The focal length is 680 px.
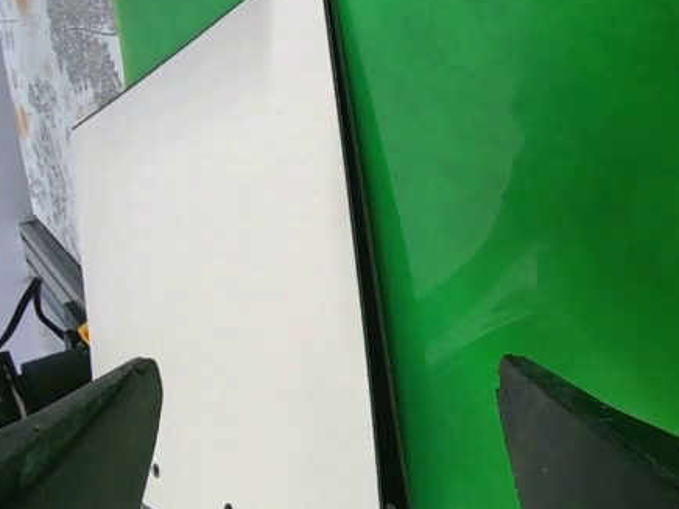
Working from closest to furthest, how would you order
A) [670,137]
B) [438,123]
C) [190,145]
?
[670,137]
[438,123]
[190,145]

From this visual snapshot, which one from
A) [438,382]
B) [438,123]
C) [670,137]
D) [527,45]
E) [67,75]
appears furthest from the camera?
[67,75]

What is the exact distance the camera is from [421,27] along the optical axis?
187 millimetres

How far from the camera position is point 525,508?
0.13m

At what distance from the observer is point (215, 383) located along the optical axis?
30.7cm

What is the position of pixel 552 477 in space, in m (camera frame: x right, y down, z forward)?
(0.036, 0.038, 0.112)

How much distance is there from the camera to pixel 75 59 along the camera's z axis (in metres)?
0.46

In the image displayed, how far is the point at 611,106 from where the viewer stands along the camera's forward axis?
0.15 m

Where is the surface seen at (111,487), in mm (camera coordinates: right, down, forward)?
(-39, 40, 114)

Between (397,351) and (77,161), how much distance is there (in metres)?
0.32

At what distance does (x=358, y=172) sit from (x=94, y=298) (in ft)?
0.97

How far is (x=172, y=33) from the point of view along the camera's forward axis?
31.7 centimetres

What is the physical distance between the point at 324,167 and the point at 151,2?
0.17m

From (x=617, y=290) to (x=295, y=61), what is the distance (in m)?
0.13

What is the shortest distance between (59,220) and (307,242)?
0.45m

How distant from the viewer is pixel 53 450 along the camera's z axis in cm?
9.2

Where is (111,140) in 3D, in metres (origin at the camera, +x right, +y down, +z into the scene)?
(-0.134, -0.066, 0.396)

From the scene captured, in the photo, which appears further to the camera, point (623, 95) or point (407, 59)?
point (407, 59)

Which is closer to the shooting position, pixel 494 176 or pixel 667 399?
pixel 667 399

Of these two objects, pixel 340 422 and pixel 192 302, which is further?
pixel 192 302

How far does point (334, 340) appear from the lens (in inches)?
9.01

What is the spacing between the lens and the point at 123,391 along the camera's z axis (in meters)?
0.12

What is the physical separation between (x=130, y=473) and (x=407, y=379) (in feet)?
0.39
